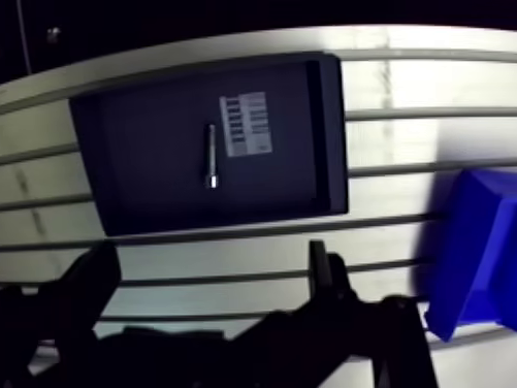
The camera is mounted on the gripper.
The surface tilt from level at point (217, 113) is 1°.
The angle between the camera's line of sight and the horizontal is 65°.
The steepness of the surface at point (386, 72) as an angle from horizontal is 0°.
